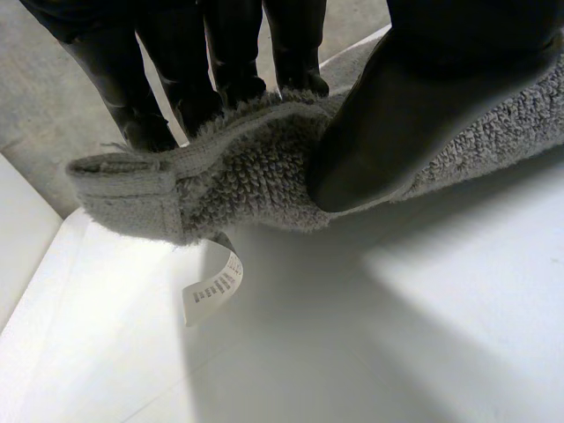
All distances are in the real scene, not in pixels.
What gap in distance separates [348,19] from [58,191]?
62.8cm

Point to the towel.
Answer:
(255, 175)

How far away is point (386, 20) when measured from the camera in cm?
71.0

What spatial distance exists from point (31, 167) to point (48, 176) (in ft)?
0.087

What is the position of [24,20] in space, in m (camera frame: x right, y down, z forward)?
(-0.379, -0.284, 0.504)

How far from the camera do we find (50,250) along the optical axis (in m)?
0.504

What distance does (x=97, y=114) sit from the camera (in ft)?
1.888

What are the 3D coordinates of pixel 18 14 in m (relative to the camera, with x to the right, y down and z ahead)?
(-0.384, -0.290, 0.500)

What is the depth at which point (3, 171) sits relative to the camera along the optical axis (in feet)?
1.702

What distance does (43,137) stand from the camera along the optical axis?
559mm

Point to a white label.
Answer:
(211, 287)

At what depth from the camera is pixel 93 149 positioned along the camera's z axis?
23.25 inches

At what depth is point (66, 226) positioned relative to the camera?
0.561 m

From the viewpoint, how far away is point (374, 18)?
2.288 ft
